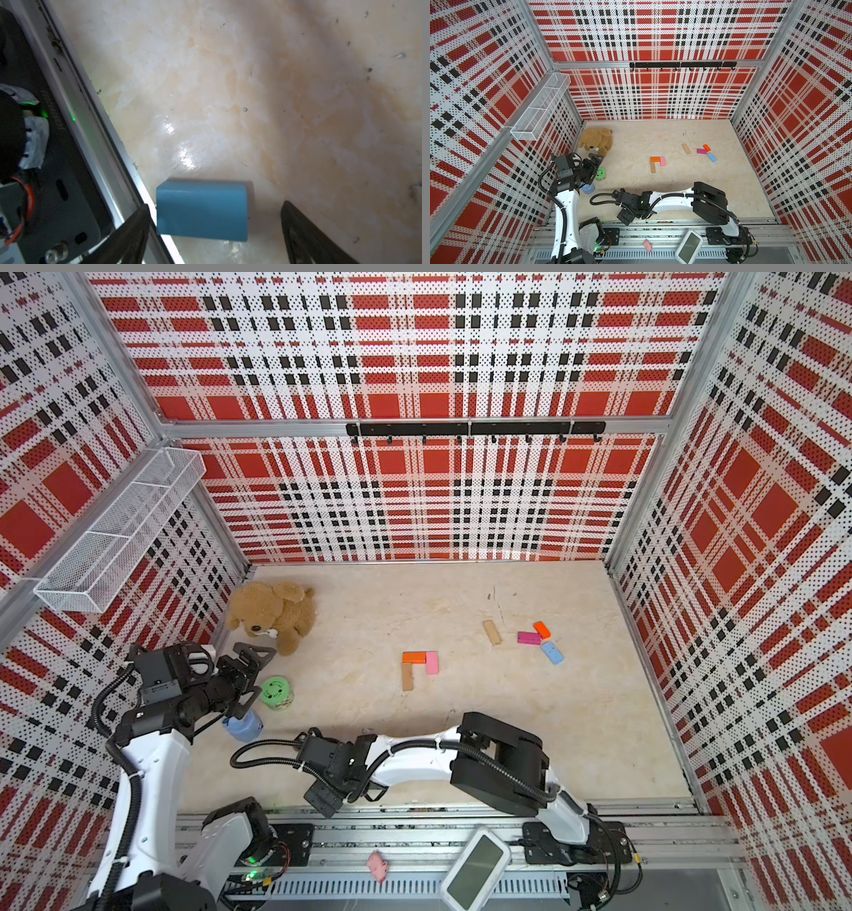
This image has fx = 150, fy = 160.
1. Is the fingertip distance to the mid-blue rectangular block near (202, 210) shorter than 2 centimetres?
yep
